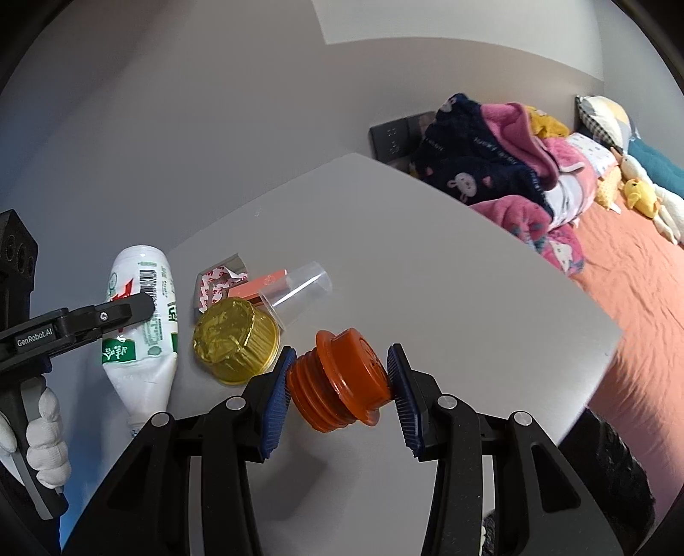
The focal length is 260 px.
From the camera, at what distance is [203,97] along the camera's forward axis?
26.5cm

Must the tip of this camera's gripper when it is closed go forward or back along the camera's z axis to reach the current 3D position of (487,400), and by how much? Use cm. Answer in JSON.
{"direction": "forward", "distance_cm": 2.4}

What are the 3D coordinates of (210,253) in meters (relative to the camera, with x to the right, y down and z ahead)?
(-0.194, -0.051, 0.348)

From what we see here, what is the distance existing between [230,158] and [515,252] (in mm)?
413

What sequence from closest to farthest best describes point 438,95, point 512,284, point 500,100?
point 512,284 < point 438,95 < point 500,100

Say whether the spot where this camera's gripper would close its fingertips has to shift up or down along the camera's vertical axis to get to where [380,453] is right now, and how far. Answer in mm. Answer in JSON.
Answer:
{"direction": "down", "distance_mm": 75}

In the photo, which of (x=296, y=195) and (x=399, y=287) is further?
(x=296, y=195)

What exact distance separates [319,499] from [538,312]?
8.95 inches

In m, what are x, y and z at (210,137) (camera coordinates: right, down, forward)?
(-0.201, -0.228, 0.313)

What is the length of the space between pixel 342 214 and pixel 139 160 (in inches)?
12.82

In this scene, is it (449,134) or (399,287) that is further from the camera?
(449,134)

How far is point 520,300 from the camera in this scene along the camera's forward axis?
0.19 m

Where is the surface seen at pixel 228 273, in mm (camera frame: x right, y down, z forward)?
(-122, -16, 264)

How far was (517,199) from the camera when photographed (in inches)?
11.89

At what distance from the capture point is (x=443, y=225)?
0.896 feet

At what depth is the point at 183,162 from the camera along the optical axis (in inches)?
12.36

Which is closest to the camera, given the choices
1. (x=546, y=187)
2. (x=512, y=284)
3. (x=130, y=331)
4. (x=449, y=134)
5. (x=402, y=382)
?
(x=402, y=382)

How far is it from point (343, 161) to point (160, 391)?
0.44 metres

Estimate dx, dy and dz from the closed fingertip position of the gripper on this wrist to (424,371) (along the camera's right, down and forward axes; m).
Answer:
(0.060, 0.025, 0.052)

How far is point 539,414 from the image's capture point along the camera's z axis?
132mm

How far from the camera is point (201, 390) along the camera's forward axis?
21.0 cm

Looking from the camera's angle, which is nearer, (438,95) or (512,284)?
(512,284)

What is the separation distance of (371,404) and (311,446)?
108 mm

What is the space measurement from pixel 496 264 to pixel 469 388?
0.419 feet

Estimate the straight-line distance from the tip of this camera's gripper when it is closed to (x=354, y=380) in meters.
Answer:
0.04

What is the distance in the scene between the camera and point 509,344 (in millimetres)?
174

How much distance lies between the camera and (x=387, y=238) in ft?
0.92
